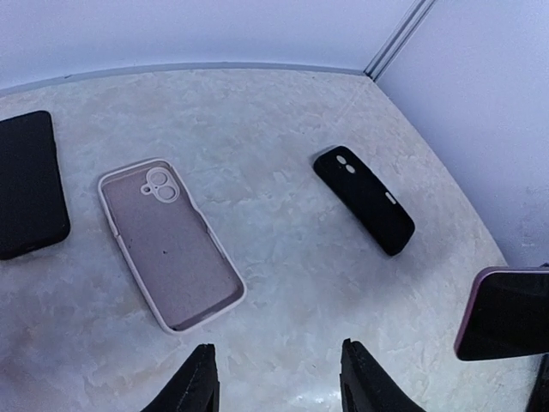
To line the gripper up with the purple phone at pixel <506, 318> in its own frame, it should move 151 mm to the right and 45 mm down.
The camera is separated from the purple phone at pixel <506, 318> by 150 mm.
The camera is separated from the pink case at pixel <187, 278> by 229 mm.
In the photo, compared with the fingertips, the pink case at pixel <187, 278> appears higher.
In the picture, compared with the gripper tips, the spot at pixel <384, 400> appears lower.
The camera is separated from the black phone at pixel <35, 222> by 186 mm.
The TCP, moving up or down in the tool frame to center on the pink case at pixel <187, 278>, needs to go 65 mm down.
